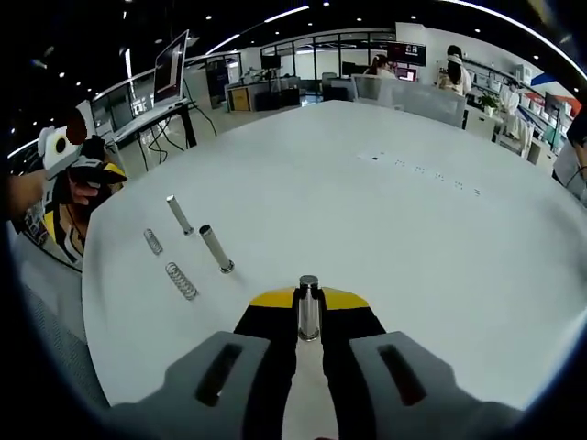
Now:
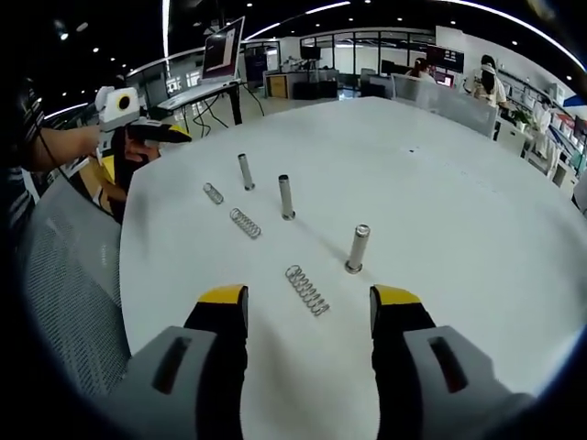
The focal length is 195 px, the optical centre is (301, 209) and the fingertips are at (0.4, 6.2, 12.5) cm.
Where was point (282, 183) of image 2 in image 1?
[206, 236]
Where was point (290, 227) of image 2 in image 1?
[227, 282]
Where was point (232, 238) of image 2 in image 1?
[171, 300]
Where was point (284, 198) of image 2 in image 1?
[214, 251]
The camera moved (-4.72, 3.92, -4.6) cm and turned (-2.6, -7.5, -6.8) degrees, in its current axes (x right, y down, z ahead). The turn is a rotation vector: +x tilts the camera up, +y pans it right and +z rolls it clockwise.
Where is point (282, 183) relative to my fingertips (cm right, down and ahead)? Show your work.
Same point in image 1: (206, 236)
Lens distortion: too large to triangulate
Estimated depth ≈ 21.6 cm
Right of the camera = (x - centre x) * depth / focal length = (282 - 301) * 21.6 / 195 = -2.1 cm
Down from the camera = (y - centre y) * depth / focal length = (183 - 209) * 21.6 / 195 = -2.9 cm
From the fingertips = (right, down, depth) - fingertips = (-2.1, -2.9, 21.6) - (0.4, 6.2, 12.5) = (-2.5, -9.1, 9.1) cm
Would the fingertips close on that exact spot? no
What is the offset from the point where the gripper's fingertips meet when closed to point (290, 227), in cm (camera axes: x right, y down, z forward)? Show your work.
Same point in image 1: (227, 282)
Lens distortion: too large to triangulate
Estimated depth ≈ 24.2 cm
Right of the camera ≈ -1.5 cm
Down from the camera ≈ 2.3 cm
From the fingertips = (right, down, depth) - fingertips = (-1.5, 2.3, 24.2) - (0.4, 6.2, 12.5) = (-1.9, -3.9, 11.7) cm
Would the fingertips close on that exact spot? no
